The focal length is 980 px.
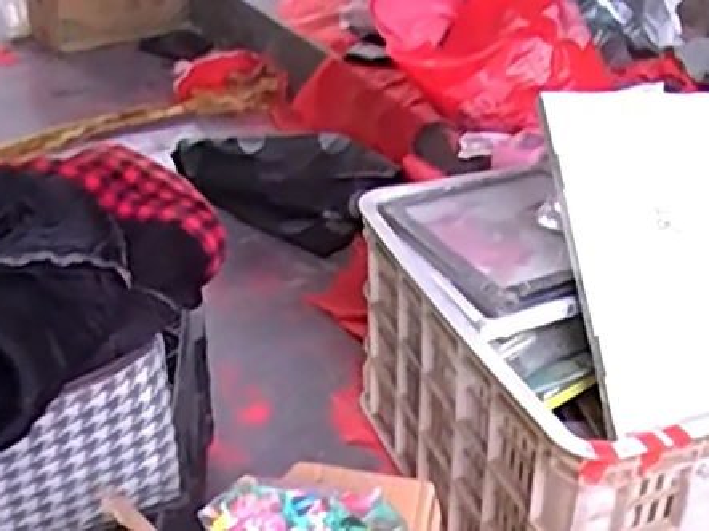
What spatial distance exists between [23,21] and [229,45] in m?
0.58

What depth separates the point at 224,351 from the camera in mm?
1414

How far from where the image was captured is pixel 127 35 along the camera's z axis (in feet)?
7.56

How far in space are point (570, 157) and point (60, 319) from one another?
0.51 meters

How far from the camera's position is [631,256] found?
0.93 m

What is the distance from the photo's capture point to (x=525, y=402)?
33.05 inches

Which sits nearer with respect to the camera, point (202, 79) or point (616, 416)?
point (616, 416)

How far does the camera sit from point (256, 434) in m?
1.27

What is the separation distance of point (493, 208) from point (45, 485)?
579mm

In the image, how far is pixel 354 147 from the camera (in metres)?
1.66

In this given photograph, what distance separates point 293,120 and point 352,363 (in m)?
0.82

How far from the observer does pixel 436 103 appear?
5.009ft

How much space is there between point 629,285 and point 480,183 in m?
0.32

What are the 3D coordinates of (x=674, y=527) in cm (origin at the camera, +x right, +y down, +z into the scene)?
(28.6, 23.4, 85.9)

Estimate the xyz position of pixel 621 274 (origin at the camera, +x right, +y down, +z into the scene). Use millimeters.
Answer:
(255, 8, 919)

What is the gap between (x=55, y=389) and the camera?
69.9 cm

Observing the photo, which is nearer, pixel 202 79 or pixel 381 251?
pixel 381 251

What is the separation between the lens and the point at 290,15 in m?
2.12

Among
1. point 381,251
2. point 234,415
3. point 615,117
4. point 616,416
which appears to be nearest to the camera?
point 616,416

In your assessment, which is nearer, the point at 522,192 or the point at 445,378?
the point at 445,378

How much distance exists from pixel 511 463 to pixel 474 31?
86.8 centimetres

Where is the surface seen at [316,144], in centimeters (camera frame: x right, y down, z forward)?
(-6.4, -20.4, 164.8)

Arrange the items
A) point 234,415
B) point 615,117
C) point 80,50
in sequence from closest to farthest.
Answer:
point 615,117 → point 234,415 → point 80,50
